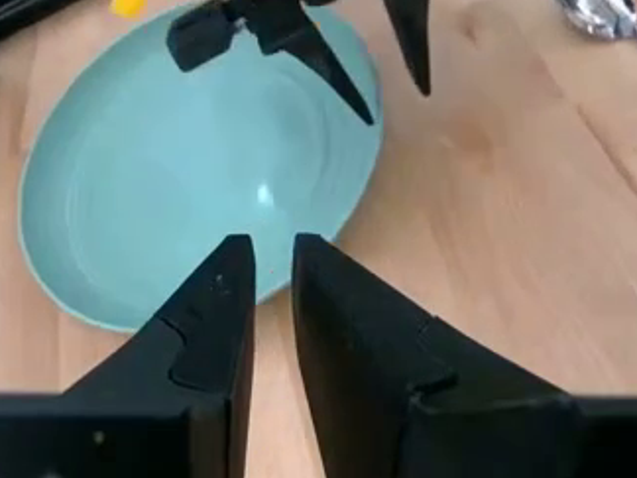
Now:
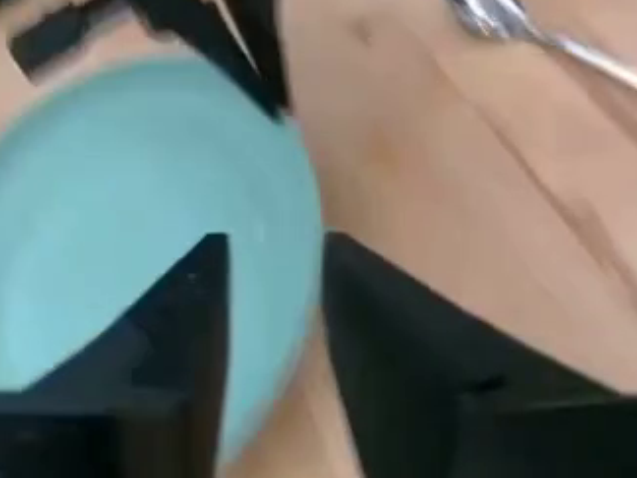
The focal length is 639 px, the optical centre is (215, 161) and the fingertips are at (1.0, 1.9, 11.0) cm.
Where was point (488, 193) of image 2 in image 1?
[579, 189]
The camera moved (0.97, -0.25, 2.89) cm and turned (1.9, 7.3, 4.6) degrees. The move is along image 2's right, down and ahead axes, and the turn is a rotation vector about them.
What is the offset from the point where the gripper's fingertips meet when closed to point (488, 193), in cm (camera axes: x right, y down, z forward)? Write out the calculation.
In image 1: (579, 189)
Lens distortion: small
With the camera's turn undone = (579, 189) rotated by (-1.9, -7.3, -4.6) degrees = (480, 184)
Shift in y = 184 − 193 = -9 px, too small to triangulate
Depth ≈ 30.5 cm
Right of the camera = (x − centre x) × depth ÷ focal length = (488 − 215) × 30.5 ÷ 639 = 13.0 cm
Down from the camera = (y − centre y) × depth ÷ focal length = (193 − 161) × 30.5 ÷ 639 = 1.5 cm
Offset = (right, down, depth) − fingertips = (13.0, 1.5, 30.5) − (1.0, 1.9, 11.0) = (12.0, -0.4, 19.5) cm
Between the fingers? no
